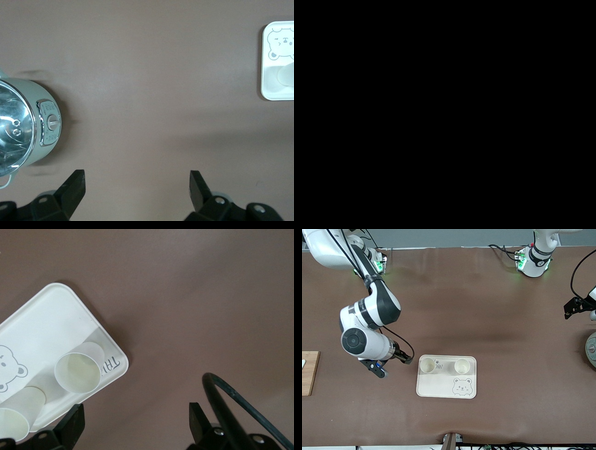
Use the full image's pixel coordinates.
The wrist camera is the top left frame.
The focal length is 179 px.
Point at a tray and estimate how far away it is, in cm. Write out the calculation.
Position in the image: (275, 94)
Endpoints: (277, 21), (277, 100)
Size in pixels = 100 - 21 = 79 px
Actual size ≈ 22.4 cm
Distance from the camera = focal length × actual size / size in pixels = 179 × 22.4 / 79 = 50.8 cm
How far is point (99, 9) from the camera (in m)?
0.51
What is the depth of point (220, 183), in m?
0.55
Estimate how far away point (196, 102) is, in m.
0.53
